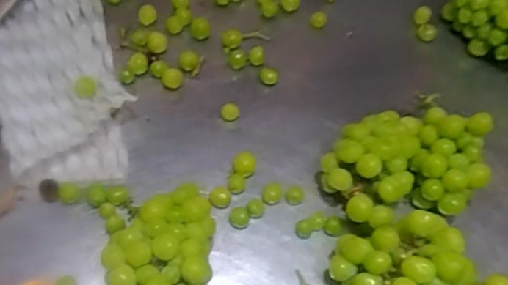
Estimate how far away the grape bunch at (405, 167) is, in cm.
56.7
